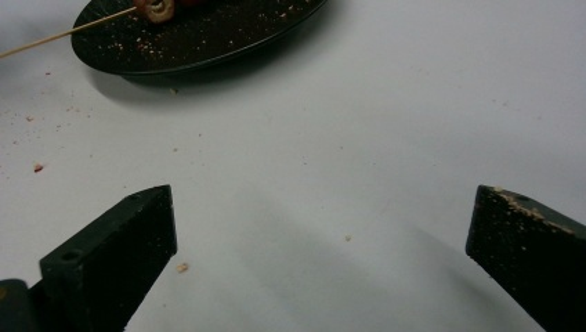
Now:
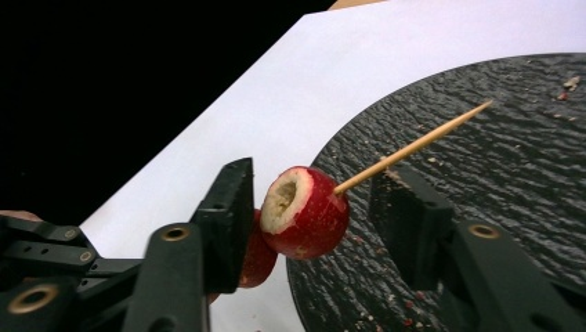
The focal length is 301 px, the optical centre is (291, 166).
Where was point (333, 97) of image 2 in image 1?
out of view
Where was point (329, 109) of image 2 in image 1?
out of view
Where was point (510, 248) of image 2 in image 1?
on the gripper
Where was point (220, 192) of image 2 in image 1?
on the gripper
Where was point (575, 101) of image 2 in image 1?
out of view
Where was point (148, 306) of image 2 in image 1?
on the gripper
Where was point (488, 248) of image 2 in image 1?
on the gripper
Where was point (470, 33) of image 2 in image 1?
out of view
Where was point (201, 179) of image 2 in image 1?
out of view
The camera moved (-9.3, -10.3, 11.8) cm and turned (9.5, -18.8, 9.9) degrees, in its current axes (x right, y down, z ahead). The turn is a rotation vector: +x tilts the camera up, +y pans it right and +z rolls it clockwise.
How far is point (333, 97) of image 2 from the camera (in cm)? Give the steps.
Same point in image 1: out of view, so can't triangulate
Estimated depth ≈ 31.1 cm
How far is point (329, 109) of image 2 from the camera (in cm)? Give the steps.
Same point in image 1: out of view, so can't triangulate
Estimated depth ≈ 29.9 cm
